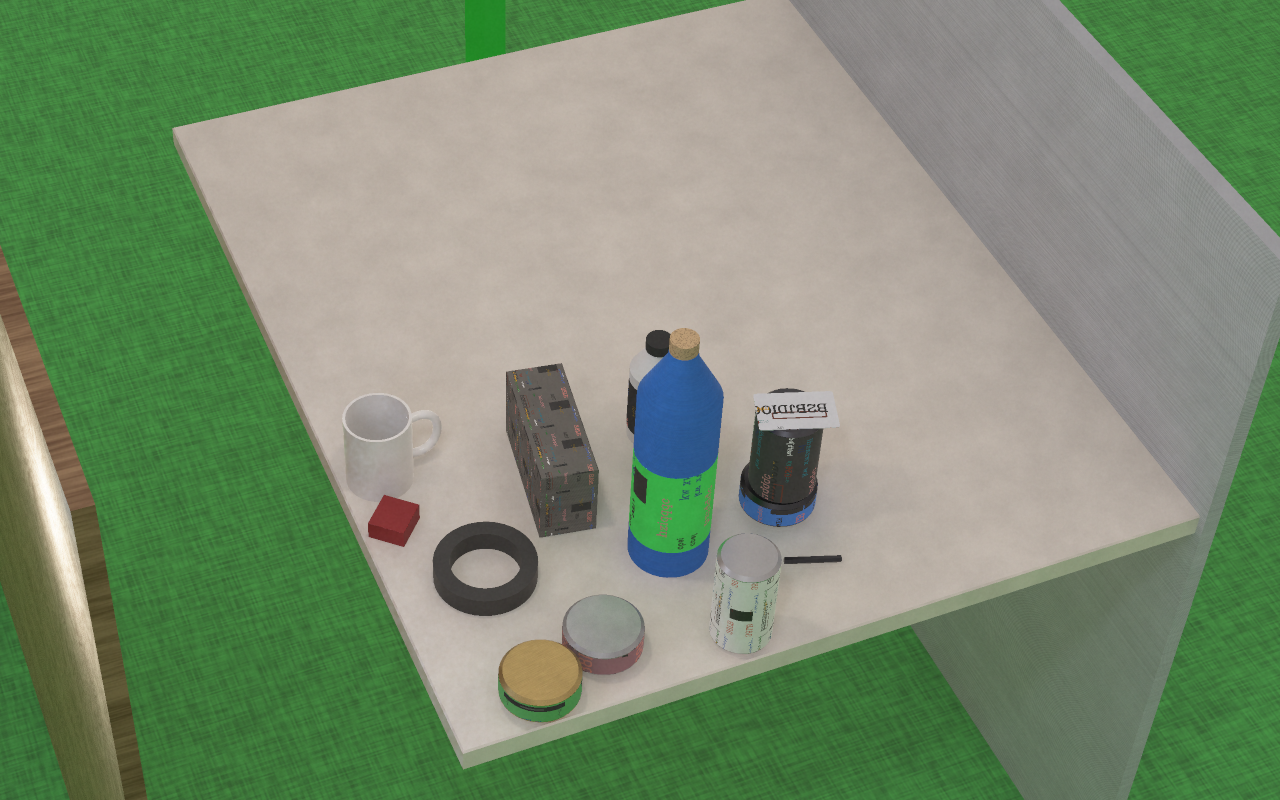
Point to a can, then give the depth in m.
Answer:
(784, 461), 2.480 m

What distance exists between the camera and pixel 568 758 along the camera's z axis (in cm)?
322.5

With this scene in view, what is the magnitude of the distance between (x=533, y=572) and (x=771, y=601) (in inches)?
10.23

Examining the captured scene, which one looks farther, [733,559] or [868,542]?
[868,542]

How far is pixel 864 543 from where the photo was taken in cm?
254.3

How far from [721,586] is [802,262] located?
2.045 feet

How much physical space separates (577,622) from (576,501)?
15.6 centimetres

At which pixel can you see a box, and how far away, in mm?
(551,450), 2491 mm

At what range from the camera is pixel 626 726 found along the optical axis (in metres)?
3.268

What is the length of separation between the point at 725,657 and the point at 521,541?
25.3 centimetres

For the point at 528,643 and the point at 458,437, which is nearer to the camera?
the point at 528,643

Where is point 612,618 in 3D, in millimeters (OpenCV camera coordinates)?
(-28, 225, 2407)

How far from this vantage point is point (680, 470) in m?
2.378

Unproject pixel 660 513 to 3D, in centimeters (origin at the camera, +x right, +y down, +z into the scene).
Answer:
(2.1, 11.8, 242.6)

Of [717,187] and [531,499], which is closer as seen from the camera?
[531,499]

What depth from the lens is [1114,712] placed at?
290.1 cm

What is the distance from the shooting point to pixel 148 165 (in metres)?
4.077

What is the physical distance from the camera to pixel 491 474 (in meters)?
2.590

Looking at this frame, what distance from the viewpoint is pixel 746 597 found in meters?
2.357
